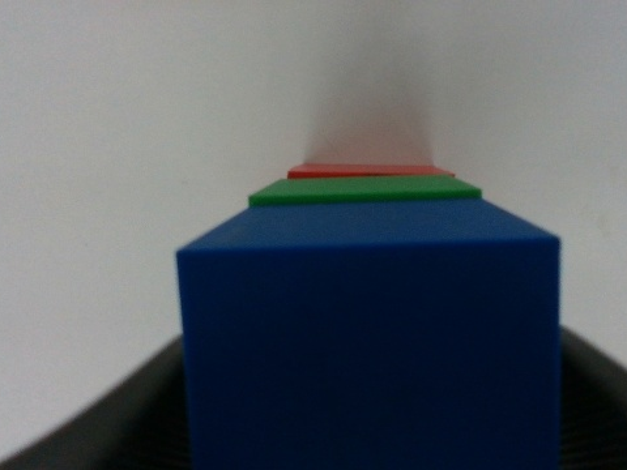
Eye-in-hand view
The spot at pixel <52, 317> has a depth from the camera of 21.8 centimeters.
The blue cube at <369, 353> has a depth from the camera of 8.8 centimeters.
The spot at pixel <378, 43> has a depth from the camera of 20.6 centimeters.
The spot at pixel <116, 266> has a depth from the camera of 21.6 centimeters.
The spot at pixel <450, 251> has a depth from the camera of 8.8 centimeters.
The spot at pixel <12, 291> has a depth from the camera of 21.7 centimeters.
